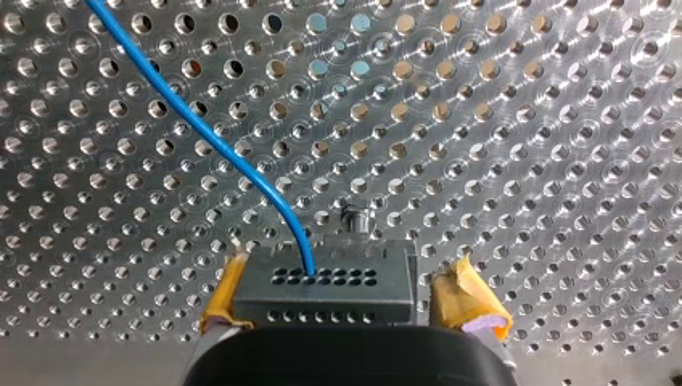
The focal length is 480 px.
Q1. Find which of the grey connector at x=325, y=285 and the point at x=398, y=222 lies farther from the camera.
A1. The point at x=398, y=222

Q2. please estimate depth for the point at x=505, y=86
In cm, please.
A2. 23 centimeters

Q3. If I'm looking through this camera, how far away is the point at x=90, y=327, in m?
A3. 0.32 meters

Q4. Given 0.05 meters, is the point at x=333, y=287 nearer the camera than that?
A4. No

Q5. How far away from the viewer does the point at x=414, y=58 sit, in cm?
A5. 23 centimeters

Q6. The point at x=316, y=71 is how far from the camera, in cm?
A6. 23 centimeters

